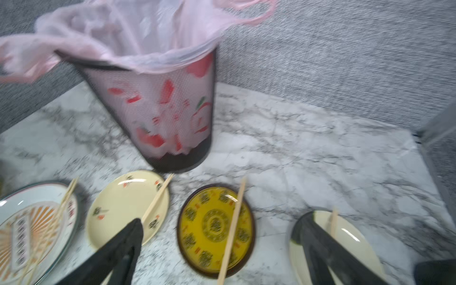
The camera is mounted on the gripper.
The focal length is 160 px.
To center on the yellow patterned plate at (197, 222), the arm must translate left.
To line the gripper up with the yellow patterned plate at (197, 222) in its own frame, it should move 5 cm left and 20 cm down.
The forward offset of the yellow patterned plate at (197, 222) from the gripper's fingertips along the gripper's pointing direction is 16 cm.
